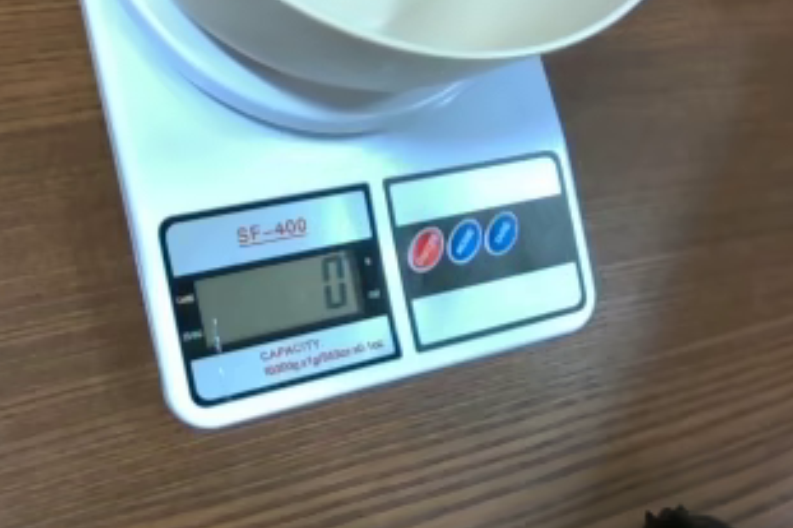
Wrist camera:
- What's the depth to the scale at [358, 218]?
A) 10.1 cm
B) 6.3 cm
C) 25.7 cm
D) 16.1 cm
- C
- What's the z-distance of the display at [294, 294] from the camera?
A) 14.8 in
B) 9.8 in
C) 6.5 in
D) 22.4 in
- B
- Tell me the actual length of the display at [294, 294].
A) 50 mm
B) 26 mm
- A
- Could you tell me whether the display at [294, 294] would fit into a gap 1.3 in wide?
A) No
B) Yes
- B
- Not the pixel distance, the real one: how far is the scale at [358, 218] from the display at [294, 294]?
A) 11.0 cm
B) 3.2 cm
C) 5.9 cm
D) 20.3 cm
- B
